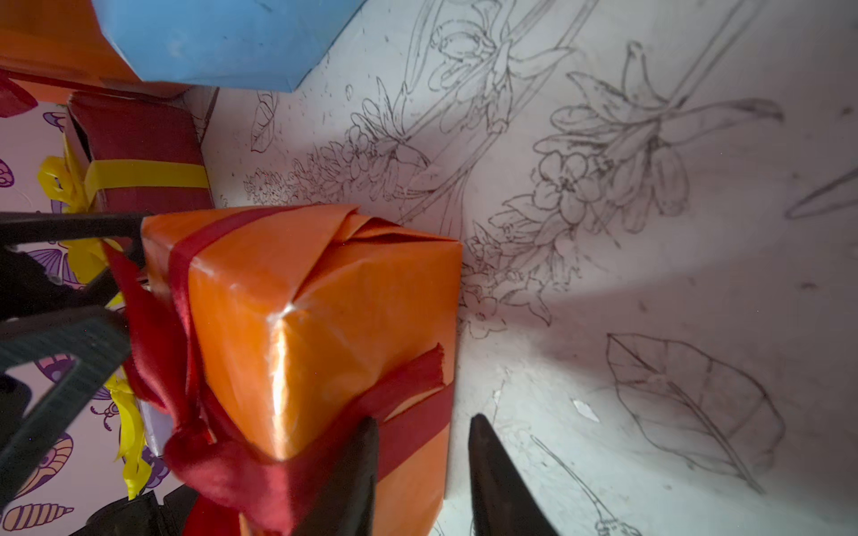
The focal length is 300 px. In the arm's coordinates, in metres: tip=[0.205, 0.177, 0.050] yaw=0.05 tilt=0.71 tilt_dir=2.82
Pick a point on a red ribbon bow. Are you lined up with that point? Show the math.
Red ribbon bow: at (409, 371)
Spot straight below the gripper: (488, 370)
Gap right in the picture ≈ -0.012 m
Gap up in the picture ≈ 0.013 m
Picture right, in the arm's axes = (cos(yaw), sin(yaw)) = (cos(0.05), sin(0.05)) = (0.999, 0.050)
Picture up, in the arm's axes = (-sin(yaw), cos(yaw)) = (-0.050, 0.999)
Move = gap right × picture right + gap up × picture up = -0.012 × (0.999, 0.050) + 0.013 × (-0.050, 0.999) = (-0.013, 0.012) m
New position = tip + move = (0.205, 0.177) + (-0.013, 0.012) = (0.192, 0.189) m
Distance to move = √((-0.013)² + 0.012²) = 0.018 m
Lined up (within 0.02 m)? 0.018 < 0.02, so yes
